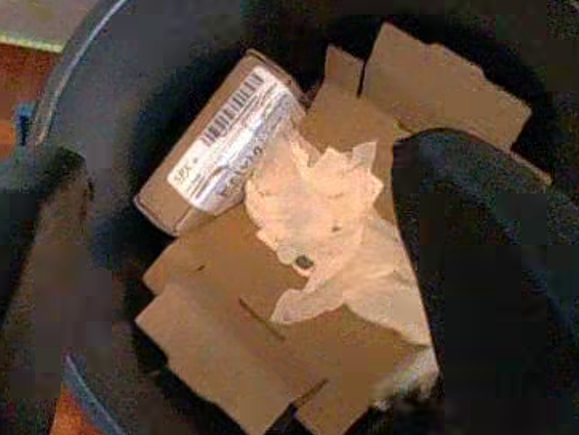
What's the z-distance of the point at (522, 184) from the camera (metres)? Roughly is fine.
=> ~0.08 metres
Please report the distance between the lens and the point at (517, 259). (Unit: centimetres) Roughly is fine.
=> ~7 centimetres
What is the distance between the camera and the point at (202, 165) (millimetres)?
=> ~401 millimetres
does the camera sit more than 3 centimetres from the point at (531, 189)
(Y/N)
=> Y
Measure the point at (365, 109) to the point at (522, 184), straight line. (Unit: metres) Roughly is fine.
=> ~0.34 metres
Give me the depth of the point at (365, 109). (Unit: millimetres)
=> ~406 millimetres
